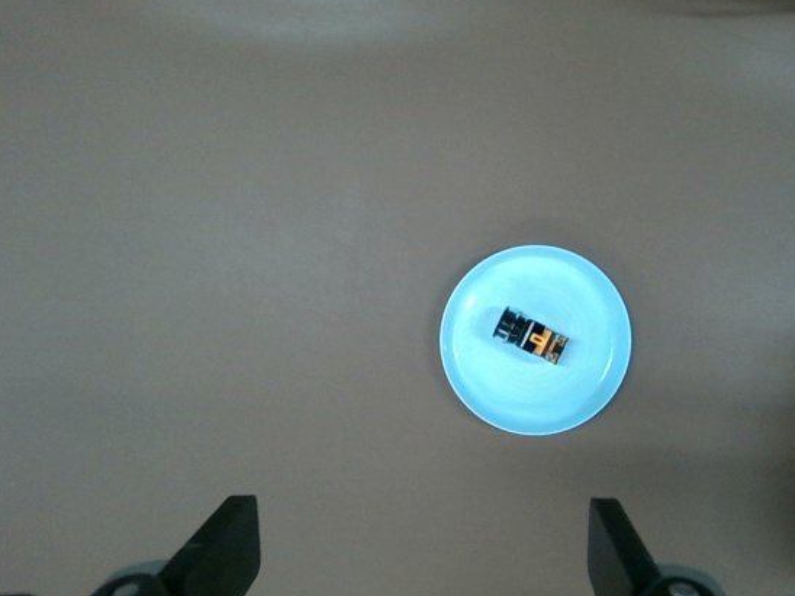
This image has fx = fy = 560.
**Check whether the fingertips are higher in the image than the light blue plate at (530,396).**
no

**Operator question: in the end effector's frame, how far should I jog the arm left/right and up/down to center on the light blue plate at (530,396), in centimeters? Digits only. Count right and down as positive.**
[8.1, 5.2]

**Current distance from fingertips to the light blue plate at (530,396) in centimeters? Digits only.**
40.6

